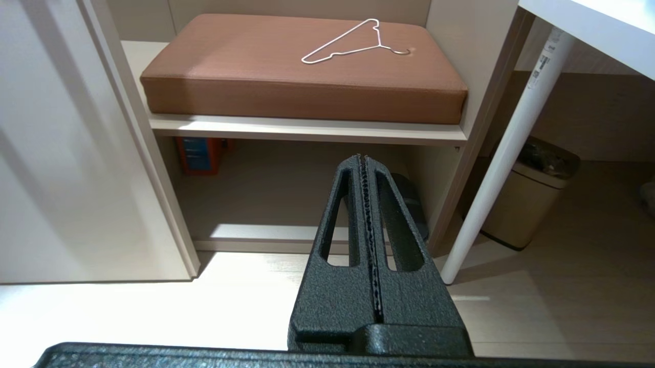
1. For the log: distance between the bin at [527, 194] and the bench shelf at [307, 131]? (Unit: centimetres) Return JSON.
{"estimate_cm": 62.7}
2. Need depth of the blue-orange box at [197, 154] from the camera. (Unit: centimetres) Return JSON.
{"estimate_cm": 105.1}
3. Find the depth of the spot at pixel [279, 148]. (Unit: centimetres) Return JSON.
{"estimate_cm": 121.6}
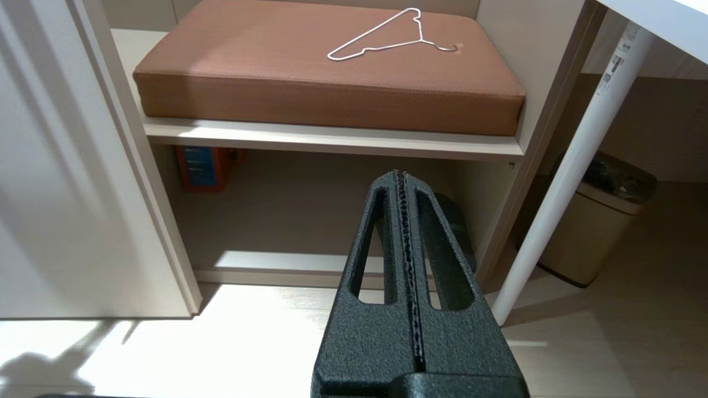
4. For the log: distance between the bin at [597, 217] and the spot at pixel [456, 63]? (Unit: centimetres) Return JSON.
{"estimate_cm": 47.7}
5. Need depth of the spot at pixel [325, 189] from the camera. (Unit: centimetres) Return JSON.
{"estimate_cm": 114.0}
6. Find the depth of the bin at [597, 217]. (Unit: centimetres) Return JSON.
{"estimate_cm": 86.8}
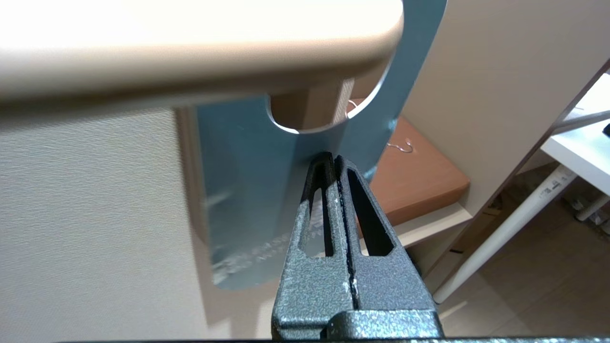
7. For the log: distance between the spot at pixel [608, 36] and the spot at pixel [601, 262]? (Unit: centimetres) Return JSON.
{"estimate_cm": 130.3}
8. Need depth of the spot at pixel [169, 145] from the camera. (Unit: centimetres) Return JSON.
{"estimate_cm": 15.7}
9. Find the depth of the spot at pixel [548, 317]. (Unit: centimetres) Return JSON.
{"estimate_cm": 114.2}
